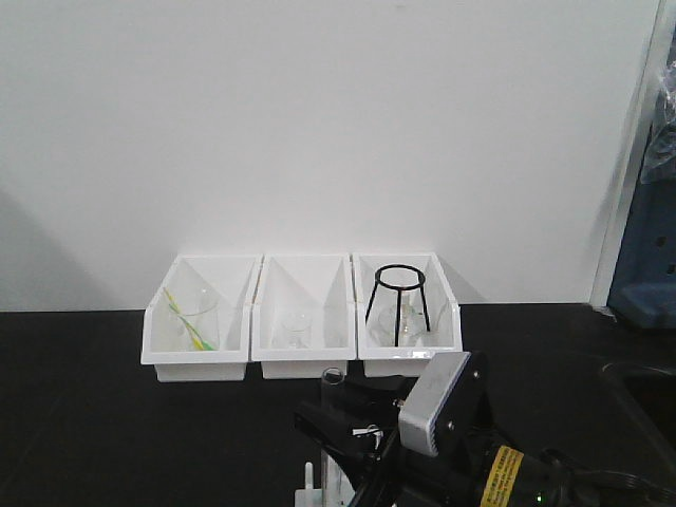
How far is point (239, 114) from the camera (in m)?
0.845
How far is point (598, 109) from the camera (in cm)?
86.1
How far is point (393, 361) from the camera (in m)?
0.780
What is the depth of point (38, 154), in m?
0.862
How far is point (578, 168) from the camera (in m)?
0.905
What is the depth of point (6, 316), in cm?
97.3
